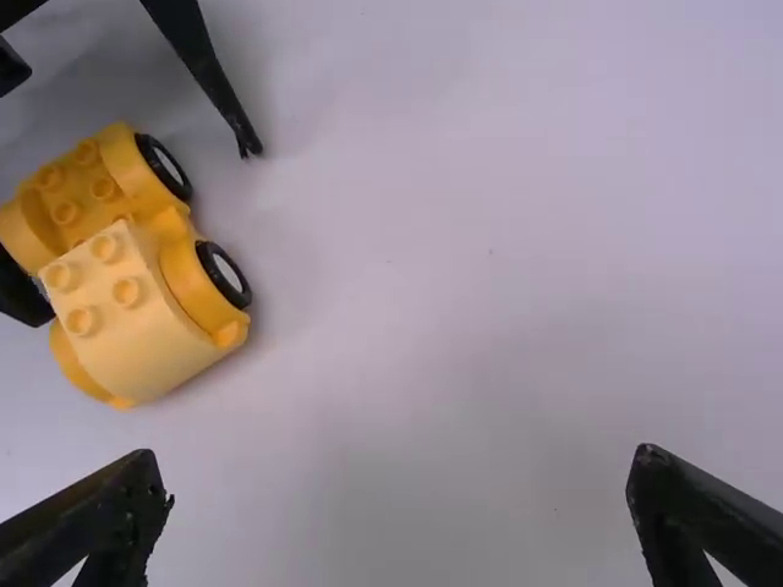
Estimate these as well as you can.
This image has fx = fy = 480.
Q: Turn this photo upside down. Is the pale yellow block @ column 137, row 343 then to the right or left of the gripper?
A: Right.
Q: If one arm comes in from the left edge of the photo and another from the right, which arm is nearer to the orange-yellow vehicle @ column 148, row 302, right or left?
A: Left.
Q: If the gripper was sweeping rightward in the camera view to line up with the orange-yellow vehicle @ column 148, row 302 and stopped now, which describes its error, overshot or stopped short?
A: Overshot.
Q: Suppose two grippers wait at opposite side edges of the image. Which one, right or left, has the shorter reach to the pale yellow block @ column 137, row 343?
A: Left.
